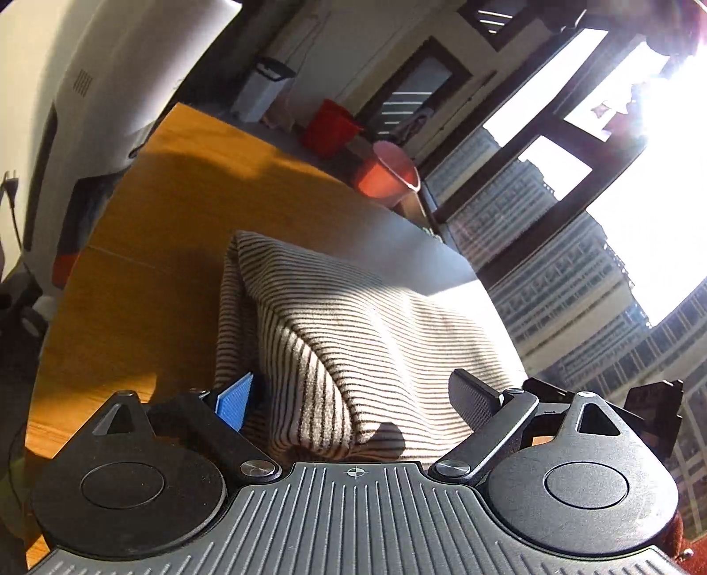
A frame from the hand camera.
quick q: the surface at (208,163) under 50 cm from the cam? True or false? true
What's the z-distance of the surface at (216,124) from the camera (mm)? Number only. 334
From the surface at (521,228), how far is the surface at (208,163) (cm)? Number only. 160.8
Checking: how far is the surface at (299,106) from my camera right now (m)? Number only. 2.008
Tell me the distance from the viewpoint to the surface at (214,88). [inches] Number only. 60.1
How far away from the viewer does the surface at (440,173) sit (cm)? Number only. 233.6
